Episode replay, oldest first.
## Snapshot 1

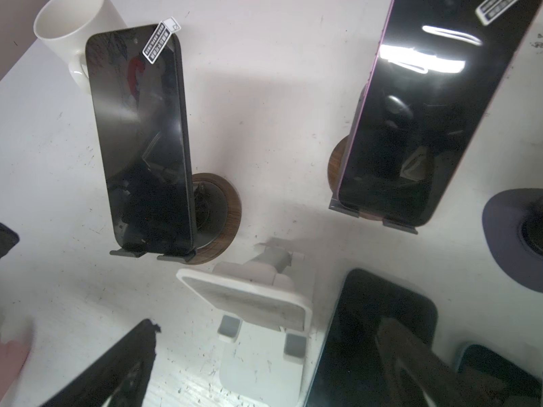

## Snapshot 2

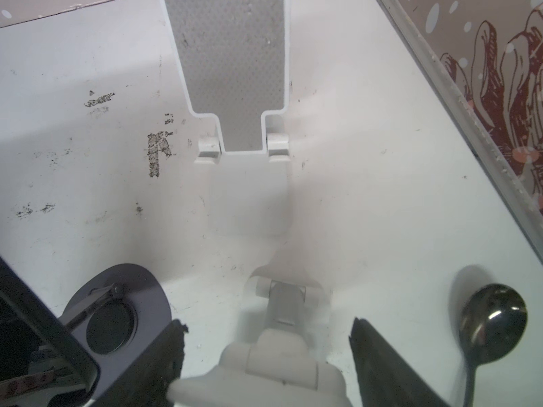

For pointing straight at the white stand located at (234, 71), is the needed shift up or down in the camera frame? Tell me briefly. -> It has to go up to point at the white stand located at (234, 71).
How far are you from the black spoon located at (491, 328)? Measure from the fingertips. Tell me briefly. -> 16.6 cm from the fingertips.
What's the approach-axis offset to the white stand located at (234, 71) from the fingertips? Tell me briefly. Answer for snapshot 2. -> About 9.0 cm, forward only.
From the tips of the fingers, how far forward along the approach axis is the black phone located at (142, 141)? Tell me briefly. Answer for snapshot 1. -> Approximately 10.2 cm.
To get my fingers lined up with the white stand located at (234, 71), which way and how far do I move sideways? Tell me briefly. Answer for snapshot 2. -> 1.9 cm to the left.
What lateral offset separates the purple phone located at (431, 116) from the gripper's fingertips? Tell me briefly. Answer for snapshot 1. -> Probably 10.7 cm to the right.
